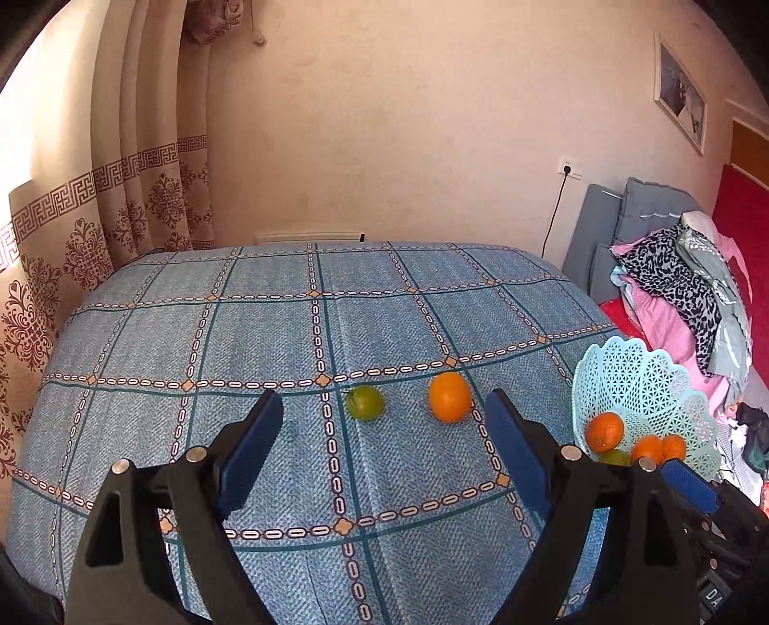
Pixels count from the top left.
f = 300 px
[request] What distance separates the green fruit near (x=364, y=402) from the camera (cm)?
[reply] 21.9 centimeters
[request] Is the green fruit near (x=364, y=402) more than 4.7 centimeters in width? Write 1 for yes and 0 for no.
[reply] 0
